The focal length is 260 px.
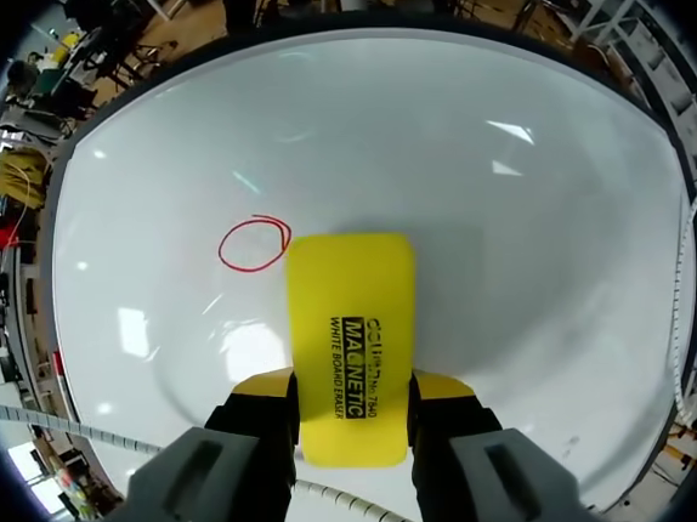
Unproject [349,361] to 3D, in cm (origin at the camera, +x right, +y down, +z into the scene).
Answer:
(0.0, 3.6, 8.7)

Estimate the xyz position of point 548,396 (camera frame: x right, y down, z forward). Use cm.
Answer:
(12.4, 8.5, 10.6)

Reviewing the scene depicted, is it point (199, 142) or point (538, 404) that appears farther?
point (199, 142)

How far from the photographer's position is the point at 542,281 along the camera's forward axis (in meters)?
0.112

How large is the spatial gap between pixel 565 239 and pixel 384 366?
0.419 feet

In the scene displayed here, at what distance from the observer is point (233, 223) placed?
0.435 feet

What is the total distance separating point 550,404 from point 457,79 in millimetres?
218

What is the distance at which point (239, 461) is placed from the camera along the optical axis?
0.042 metres

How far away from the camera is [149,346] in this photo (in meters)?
0.137

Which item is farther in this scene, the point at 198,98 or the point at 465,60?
the point at 198,98

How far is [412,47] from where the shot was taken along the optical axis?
12.7 cm

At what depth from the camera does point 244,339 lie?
0.422 ft

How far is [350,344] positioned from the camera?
0.087m

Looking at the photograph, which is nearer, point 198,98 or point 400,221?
point 400,221

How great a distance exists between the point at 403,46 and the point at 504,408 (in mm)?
240

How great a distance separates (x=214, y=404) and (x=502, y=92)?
0.276 metres

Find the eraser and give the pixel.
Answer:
(350, 317)

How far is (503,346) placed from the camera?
113 millimetres

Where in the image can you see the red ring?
(253, 243)

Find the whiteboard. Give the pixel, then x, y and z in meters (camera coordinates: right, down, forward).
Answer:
[542, 231], at (0.108, -0.017, 0.113)
